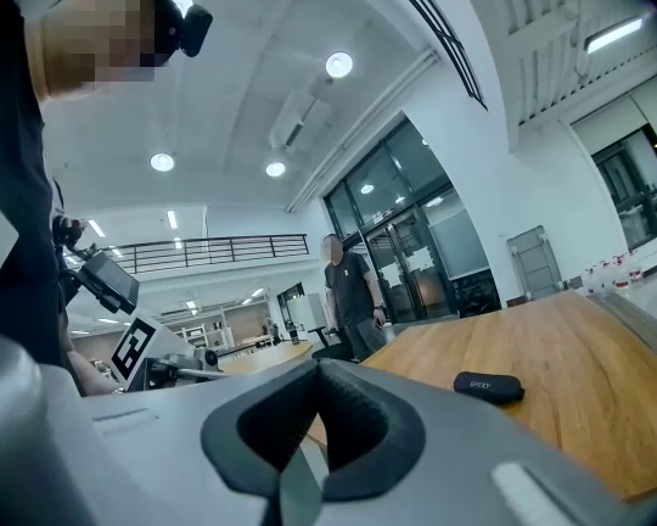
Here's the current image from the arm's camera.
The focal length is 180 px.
1. At what distance from the camera does the point at (411, 168) appear in metres?
~3.60m.
2. Tell me which of the point at (245, 117) and the point at (251, 162) sits nearer to the lens.
The point at (245, 117).
3. The point at (234, 155) and the point at (444, 194): distance in metres?
~4.63m.
